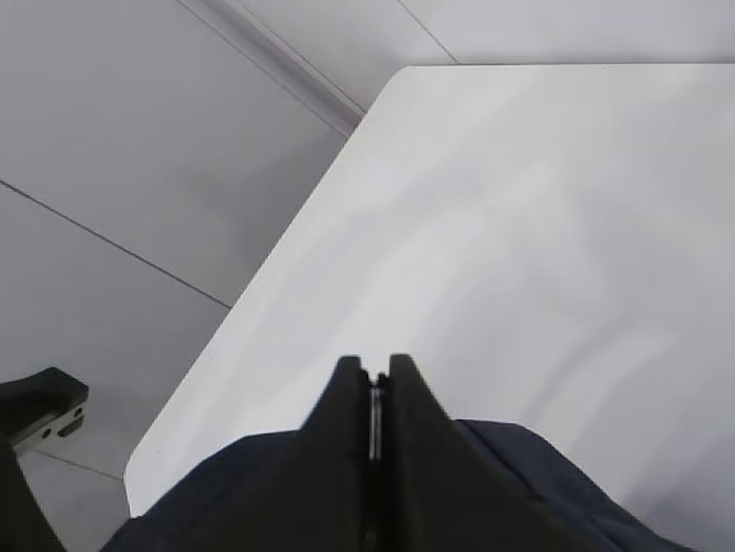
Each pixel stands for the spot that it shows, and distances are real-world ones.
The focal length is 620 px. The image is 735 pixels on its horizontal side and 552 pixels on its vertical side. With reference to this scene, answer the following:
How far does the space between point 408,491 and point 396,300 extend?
0.481 m

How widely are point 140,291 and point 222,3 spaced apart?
565mm

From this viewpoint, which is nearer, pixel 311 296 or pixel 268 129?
pixel 311 296

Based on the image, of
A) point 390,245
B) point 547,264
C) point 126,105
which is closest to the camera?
point 547,264

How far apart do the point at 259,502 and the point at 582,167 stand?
1.440 feet

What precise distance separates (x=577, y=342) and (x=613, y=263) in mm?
56

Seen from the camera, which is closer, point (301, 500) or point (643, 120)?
point (301, 500)

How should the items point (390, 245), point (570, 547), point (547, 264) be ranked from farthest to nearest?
point (390, 245) → point (547, 264) → point (570, 547)

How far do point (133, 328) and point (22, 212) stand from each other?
30.3 cm

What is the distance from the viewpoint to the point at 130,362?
1.307 metres

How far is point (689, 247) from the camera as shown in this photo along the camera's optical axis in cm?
35.9

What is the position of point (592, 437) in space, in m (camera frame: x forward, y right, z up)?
(0.344, 0.124, -0.089)

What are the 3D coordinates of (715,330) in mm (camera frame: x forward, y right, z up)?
(323, 179, -28)

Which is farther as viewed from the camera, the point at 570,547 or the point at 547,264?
the point at 547,264

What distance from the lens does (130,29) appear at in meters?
1.011

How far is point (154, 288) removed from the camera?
1.257 m

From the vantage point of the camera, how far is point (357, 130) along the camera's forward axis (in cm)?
82.9

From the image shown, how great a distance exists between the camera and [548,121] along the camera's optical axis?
52.3 centimetres

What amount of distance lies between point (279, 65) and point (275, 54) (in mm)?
23

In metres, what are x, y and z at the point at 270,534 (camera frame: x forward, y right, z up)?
(0.066, -0.010, -0.027)

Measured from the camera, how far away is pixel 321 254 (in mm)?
719

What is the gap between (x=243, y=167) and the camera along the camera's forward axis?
1.187 metres

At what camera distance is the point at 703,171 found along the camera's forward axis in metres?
0.378
